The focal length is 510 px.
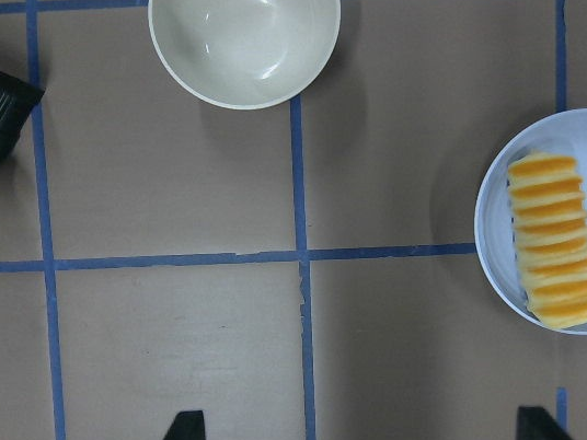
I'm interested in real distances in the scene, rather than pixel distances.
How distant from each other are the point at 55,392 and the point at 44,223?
0.162m

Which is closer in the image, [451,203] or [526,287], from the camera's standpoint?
[526,287]

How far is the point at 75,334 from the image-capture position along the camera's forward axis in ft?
1.610

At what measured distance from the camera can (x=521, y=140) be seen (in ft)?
1.440

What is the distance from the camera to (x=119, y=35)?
1.579 ft

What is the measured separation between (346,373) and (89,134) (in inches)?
12.99

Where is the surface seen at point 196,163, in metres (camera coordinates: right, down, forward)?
(-0.090, -0.052, 0.480)

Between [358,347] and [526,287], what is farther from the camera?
[358,347]

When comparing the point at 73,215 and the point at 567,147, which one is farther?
the point at 73,215

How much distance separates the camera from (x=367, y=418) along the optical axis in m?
0.477

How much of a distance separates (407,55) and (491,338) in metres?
0.276

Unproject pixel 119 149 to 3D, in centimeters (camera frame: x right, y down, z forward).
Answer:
(-16.1, -6.6, 48.4)

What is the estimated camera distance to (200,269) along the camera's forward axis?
483 mm

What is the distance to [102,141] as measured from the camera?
0.485 meters

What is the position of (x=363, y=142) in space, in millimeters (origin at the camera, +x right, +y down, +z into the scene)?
(65, -72, 471)

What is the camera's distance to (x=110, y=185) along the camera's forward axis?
485mm

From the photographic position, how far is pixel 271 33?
46.3 cm

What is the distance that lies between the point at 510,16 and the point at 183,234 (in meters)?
0.362

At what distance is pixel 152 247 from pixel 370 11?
297 millimetres

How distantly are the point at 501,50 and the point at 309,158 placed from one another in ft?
0.659

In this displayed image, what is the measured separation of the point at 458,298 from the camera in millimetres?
469
